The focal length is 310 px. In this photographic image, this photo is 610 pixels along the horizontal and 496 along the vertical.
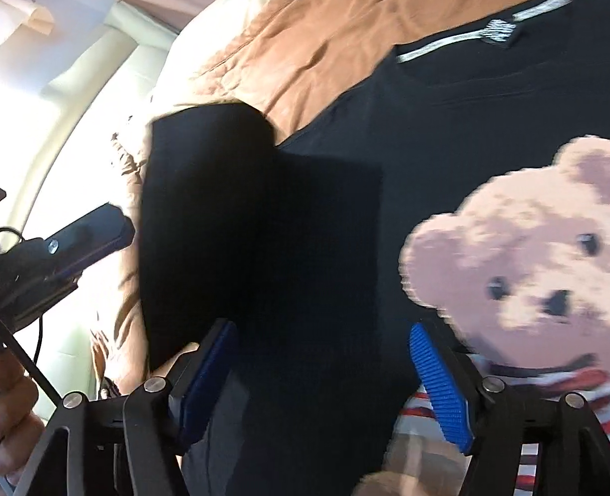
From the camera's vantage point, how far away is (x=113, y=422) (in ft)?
0.207

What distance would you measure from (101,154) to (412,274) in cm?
89.6

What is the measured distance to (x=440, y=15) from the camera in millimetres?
187

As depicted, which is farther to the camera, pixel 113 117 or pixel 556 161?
pixel 113 117

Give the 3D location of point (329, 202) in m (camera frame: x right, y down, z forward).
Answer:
(0.015, -0.029, 0.198)

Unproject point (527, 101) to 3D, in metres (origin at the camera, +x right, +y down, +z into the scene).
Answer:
(0.104, -0.070, 0.112)

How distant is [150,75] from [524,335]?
1541 mm

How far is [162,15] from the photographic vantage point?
108.9 cm

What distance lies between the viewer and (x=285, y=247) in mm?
209

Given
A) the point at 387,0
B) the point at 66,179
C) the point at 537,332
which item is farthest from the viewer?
the point at 66,179

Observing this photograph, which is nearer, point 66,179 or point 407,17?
point 407,17

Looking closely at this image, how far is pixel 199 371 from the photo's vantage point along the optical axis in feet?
0.270

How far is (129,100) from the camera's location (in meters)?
1.060

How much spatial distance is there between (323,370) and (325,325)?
23 mm

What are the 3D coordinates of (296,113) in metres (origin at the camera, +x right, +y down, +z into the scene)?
(-0.010, -0.138, 0.309)

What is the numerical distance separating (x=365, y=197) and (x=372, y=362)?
0.089 m

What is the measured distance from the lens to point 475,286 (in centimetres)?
10.9

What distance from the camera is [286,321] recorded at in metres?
0.183

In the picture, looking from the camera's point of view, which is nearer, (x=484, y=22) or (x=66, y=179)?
(x=484, y=22)

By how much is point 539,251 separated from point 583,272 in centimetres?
1.9

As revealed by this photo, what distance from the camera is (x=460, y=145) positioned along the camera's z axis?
13.7cm

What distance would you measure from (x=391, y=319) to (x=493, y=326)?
4.7 cm

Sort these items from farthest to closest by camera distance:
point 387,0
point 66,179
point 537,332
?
point 66,179, point 387,0, point 537,332
